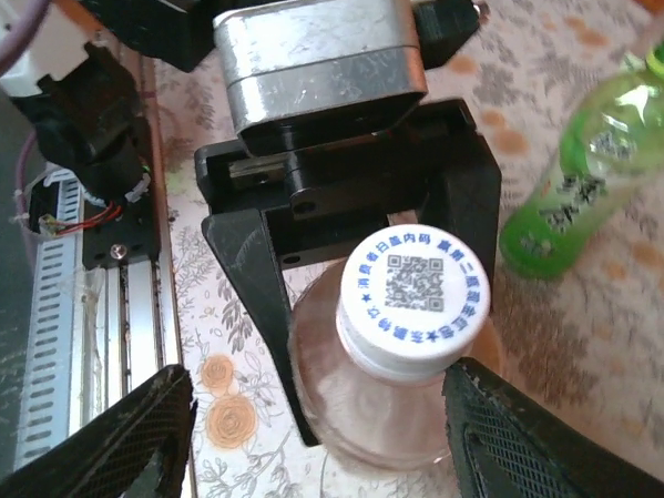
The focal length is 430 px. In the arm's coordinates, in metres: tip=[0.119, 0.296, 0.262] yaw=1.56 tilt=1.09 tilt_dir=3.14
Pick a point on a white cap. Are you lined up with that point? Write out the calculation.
White cap: at (414, 301)
Where the gripper would land if lowered vertically: (321, 413)
Offset right in the image ~ 0.018 m
Offset up in the image ~ 0.007 m
Image right, in the arm's axes = (cos(yaw), sin(yaw)) = (cos(1.56), sin(1.56)) = (0.011, 1.000)
Image up, in the arm's axes = (-sin(yaw), cos(yaw)) = (-1.000, 0.011)
Move = offset right * image right + offset up * image up = 0.018 * (0.011, 1.000) + 0.007 * (-1.000, 0.011) = (-0.007, 0.018) m
New position = tip + move = (0.119, 0.296) + (-0.007, 0.018) = (0.112, 0.314) m
Distance to move = sqrt((-0.007)**2 + 0.018**2) = 0.019 m
Lined up (within 0.02 m)? 0.019 < 0.02, so yes
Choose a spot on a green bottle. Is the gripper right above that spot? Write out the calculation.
Green bottle: at (611, 151)
Where the gripper would land if lowered vertically: (321, 413)
Offset right in the image ~ 0.179 m
Offset up in the image ~ 0.162 m
Image right, in the arm's axes = (cos(yaw), sin(yaw)) = (cos(1.56), sin(1.56)) = (0.011, 1.000)
Image up, in the arm's axes = (-sin(yaw), cos(yaw)) = (-1.000, 0.011)
Move = offset right * image right + offset up * image up = 0.179 * (0.011, 1.000) + 0.162 * (-1.000, 0.011) = (-0.160, 0.181) m
New position = tip + move = (0.119, 0.296) + (-0.160, 0.181) = (-0.041, 0.477) m
Distance to move = sqrt((-0.160)**2 + 0.181**2) = 0.242 m
Lined up (within 0.02 m)? 0.242 >= 0.02, so no
